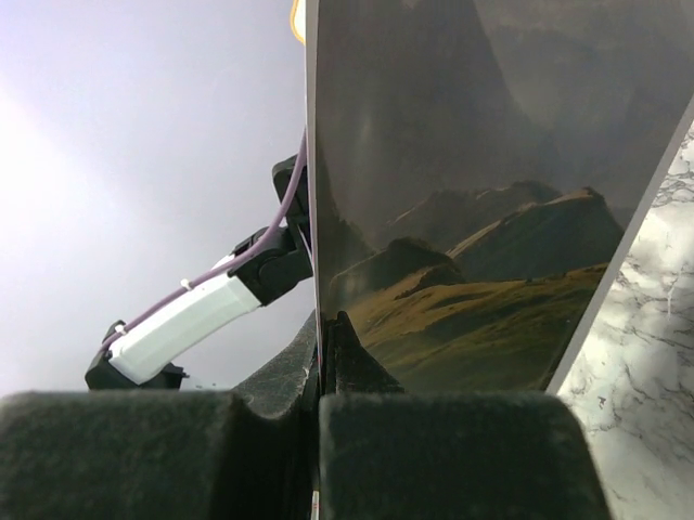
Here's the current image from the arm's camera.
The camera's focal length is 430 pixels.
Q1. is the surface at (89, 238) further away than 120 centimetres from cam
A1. no

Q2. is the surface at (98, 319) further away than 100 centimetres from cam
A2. no

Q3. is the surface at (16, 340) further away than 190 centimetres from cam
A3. no

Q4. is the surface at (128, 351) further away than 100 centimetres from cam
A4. no

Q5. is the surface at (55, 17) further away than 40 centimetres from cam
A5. yes

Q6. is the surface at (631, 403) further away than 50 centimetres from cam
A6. no

